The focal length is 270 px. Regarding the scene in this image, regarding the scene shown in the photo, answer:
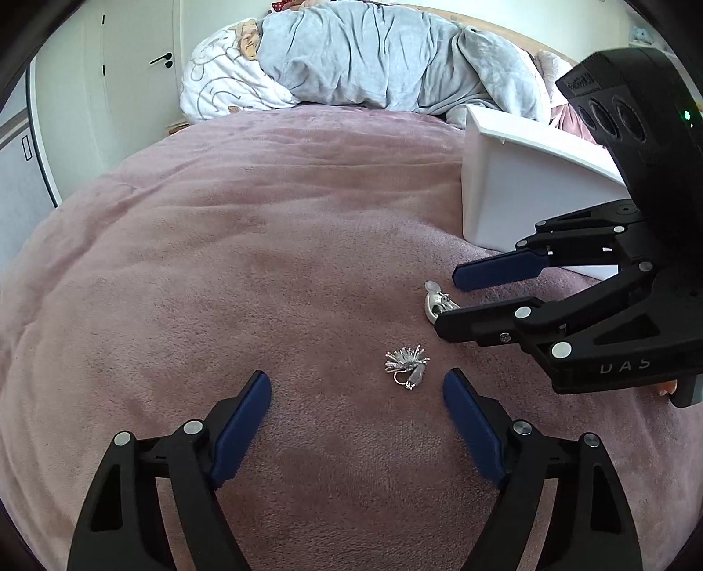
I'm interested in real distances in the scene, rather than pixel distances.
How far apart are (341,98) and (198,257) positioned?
2.396 ft

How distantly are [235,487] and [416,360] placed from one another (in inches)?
3.90

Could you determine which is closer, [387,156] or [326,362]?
[326,362]

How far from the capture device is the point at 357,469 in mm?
92

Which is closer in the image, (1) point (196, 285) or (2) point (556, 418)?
(2) point (556, 418)

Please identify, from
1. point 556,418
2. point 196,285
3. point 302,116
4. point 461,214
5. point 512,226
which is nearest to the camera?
point 556,418

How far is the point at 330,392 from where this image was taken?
0.370 feet

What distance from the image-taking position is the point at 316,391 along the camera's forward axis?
0.112 m

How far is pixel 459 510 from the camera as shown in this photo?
0.078 meters

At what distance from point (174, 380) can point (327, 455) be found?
0.265 ft

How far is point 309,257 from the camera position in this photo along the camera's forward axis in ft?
0.562

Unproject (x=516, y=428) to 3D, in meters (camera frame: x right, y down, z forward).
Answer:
(0.051, 0.040, 0.067)

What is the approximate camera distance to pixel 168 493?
0.236ft

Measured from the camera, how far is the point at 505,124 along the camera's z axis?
15.4 centimetres

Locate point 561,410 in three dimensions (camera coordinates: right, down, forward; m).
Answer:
(0.111, 0.057, 0.104)

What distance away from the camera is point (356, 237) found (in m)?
0.193

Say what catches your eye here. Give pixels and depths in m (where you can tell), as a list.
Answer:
- crumpled grey duvet [374,53]
- spiky brooch [405,365]: 0.120 m
- pink plush blanket [264,220]: 0.201 m
- pillows [224,84]

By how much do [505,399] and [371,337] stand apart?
0.075m
